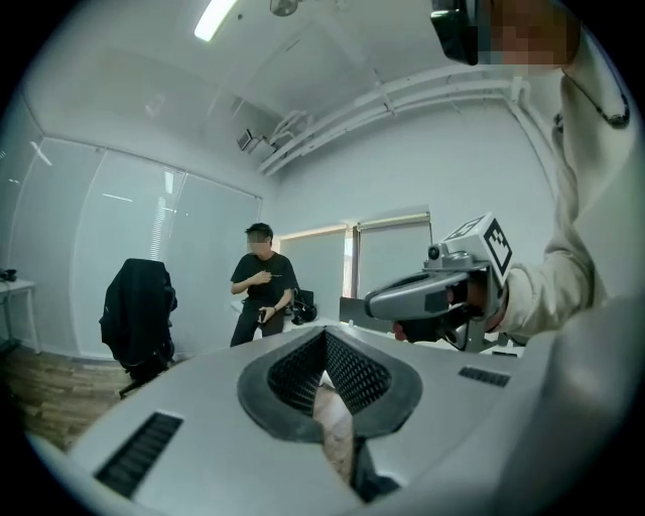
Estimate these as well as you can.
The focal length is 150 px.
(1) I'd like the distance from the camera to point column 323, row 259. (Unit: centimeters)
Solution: 175.5 cm.
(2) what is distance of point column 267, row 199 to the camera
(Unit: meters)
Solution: About 2.247 m.
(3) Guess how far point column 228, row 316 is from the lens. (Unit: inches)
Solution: That's 69.0 in.
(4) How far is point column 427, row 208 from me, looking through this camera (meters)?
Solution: That's 1.033 m.
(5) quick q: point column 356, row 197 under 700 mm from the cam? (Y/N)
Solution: N
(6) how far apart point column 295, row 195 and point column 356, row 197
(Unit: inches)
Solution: Just about 39.1 in.
